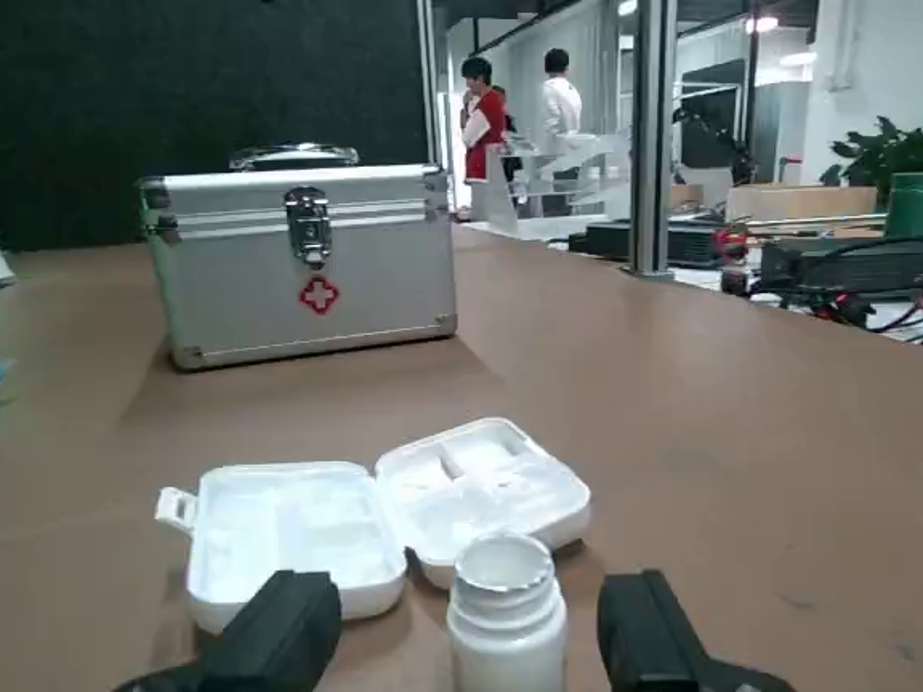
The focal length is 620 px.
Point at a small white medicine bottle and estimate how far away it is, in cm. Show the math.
Pixel: (507, 643)
Edge pixels: (451, 645), (564, 645)
Size in pixels = 564 - 451 = 113 px
Actual size ≈ 3.0 cm
Distance from the camera = focal length · actual size / size in pixels = 620 · 3.0 / 113 = 16.5 cm
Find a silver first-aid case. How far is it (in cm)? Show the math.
Pixel: (297, 257)
Edge pixels: (158, 274), (450, 250)
Size in pixels = √((450 - 158)² + (274 - 250)²) = 293 px
Actual size ≈ 24.0 cm
Distance from the camera = focal length · actual size / size in pixels = 620 · 24.0 / 293 = 50.8 cm
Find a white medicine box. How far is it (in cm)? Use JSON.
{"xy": [375, 514], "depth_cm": 27.0}
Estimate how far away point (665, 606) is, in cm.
12.6
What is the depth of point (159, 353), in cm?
59.6
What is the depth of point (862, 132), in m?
3.949
